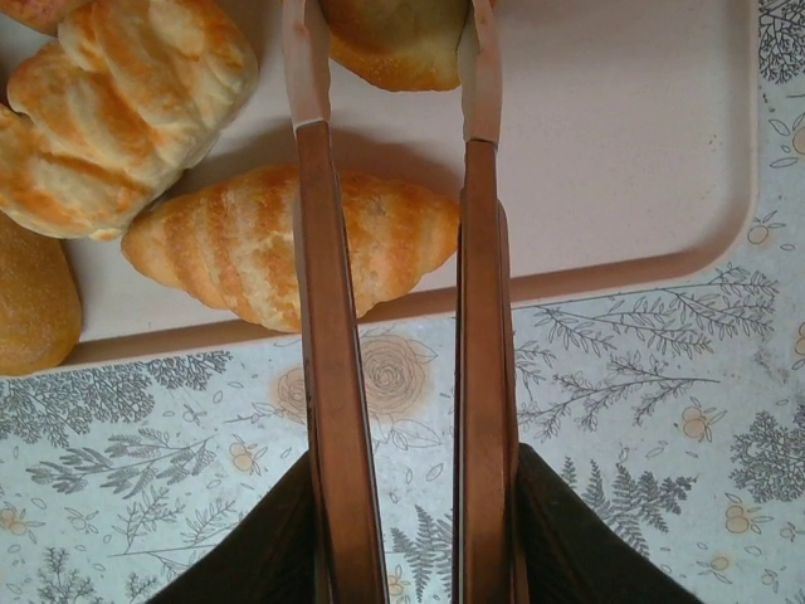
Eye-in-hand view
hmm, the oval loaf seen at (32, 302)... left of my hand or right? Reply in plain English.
To center on the oval loaf seen at (32, 302), the arm must translate left.
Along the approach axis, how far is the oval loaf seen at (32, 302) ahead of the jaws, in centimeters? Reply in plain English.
The gripper's remaining advance to be level with the oval loaf seen at (32, 302) is 10.9 centimeters.
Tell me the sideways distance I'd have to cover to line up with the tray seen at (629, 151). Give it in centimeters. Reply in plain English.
The lateral offset of the tray seen at (629, 151) from the gripper fingertips is 9.2 centimeters to the right.
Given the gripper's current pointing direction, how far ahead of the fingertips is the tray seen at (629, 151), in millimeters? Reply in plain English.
Looking down the gripper's axis, the fingertips are behind the tray seen at (629, 151) by 142 millimeters.
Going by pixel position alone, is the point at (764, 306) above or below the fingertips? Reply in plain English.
The point at (764, 306) appears above the fingertips in the image.
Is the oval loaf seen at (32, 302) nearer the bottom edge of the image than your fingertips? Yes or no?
No.
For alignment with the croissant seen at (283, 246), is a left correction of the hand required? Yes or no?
yes
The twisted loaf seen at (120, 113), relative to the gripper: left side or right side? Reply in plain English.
In this image, the twisted loaf seen at (120, 113) sits on the gripper's left.
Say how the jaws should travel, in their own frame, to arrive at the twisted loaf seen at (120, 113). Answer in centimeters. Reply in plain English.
In the end effector's own frame, reaching the twisted loaf seen at (120, 113) takes a move of 10.3 centimeters to the left, 5.5 centimeters up and 11.2 centimeters forward.
